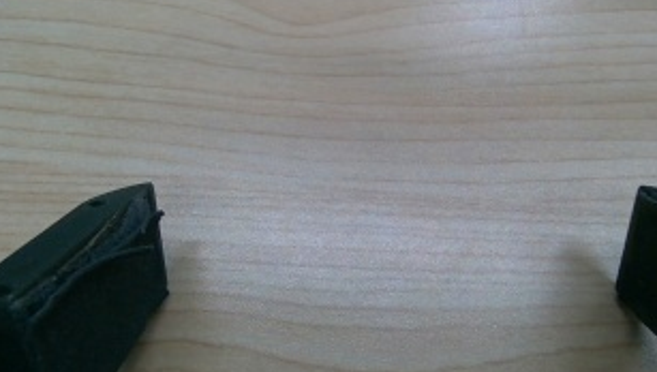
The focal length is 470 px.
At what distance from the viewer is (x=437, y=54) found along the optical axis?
121 millimetres

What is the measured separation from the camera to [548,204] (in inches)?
4.01

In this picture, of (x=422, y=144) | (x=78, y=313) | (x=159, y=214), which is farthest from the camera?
(x=422, y=144)

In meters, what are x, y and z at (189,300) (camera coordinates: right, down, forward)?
(-0.029, 0.024, 0.096)

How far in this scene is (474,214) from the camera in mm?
101

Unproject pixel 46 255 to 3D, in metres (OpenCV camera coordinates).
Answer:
(-0.038, 0.009, 0.064)

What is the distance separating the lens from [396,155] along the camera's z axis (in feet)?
0.356

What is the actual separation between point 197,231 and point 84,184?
0.098ft

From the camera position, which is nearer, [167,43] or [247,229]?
[247,229]

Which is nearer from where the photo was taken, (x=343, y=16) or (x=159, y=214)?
(x=159, y=214)

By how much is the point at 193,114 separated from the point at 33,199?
4.1cm

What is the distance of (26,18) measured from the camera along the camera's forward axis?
131 millimetres

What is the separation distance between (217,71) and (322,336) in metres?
0.071

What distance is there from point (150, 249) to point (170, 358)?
0.99 inches

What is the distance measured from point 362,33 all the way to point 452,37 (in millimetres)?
24

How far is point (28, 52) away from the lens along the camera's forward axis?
0.412 feet

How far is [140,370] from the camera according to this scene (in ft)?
0.296

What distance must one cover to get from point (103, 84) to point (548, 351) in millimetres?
120

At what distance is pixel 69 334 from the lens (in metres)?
0.063

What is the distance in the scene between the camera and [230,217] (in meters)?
0.103

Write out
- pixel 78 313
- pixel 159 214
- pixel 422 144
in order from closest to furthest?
pixel 78 313 < pixel 159 214 < pixel 422 144

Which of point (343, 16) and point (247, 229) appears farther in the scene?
point (343, 16)

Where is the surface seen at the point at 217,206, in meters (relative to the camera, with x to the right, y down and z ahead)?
(-0.025, 0.005, 0.105)
